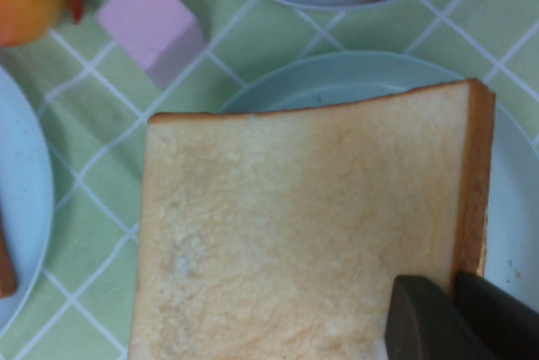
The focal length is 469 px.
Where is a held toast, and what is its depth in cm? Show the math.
Pixel: (292, 234)
Opposite edges: (141, 227), (486, 227)
Span in pixels = 486 - 141 = 345 px
True span ≈ 10.2 cm
Distance from the camera = focal length × true span / span in pixels = 469 × 10.2 / 345 = 13.9 cm
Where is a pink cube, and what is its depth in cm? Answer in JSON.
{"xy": [151, 31], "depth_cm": 21.7}
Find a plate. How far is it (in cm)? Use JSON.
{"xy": [516, 209], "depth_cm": 22.9}
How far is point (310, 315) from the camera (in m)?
0.128
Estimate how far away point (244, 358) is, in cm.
13.5
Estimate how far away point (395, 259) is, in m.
0.120
